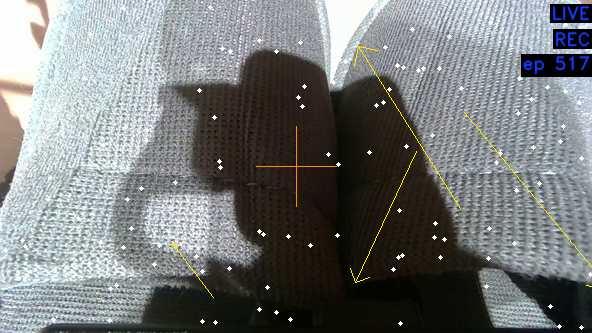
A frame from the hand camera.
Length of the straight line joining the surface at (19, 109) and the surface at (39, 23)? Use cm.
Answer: 12.9 centimeters
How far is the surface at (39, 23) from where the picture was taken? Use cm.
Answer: 39.0 centimeters
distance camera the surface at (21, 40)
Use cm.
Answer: 39.7 centimeters
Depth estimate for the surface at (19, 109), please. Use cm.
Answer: 43.0 centimeters
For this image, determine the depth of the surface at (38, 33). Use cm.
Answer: 39.4 centimeters
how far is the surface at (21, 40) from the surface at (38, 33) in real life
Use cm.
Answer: 2.6 centimeters
